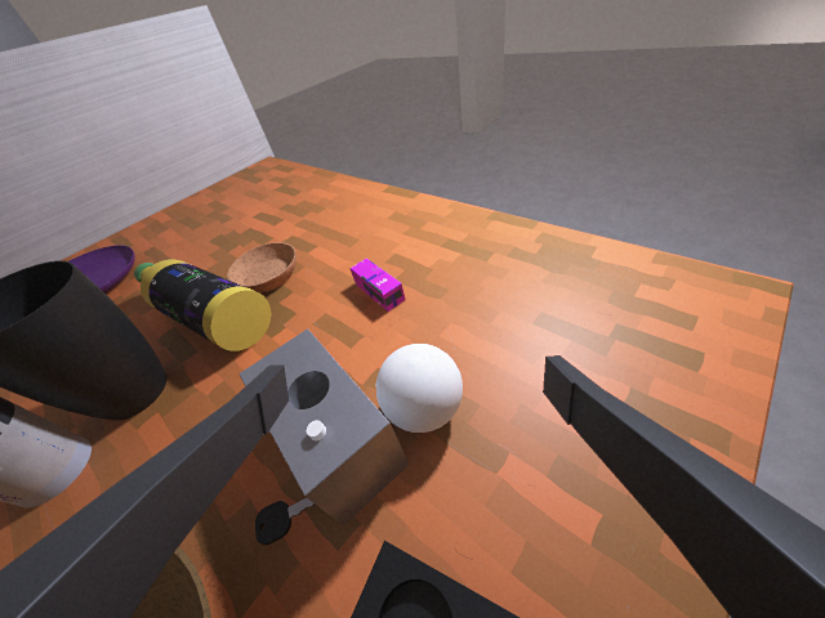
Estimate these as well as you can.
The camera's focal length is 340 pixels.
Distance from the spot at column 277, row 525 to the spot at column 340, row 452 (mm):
95 mm
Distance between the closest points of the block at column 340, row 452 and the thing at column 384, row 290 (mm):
90 mm
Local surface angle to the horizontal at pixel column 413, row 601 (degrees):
0°
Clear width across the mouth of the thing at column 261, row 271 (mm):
88 mm
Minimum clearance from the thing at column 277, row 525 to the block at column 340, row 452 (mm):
5 mm
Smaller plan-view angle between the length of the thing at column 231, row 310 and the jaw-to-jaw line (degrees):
33°
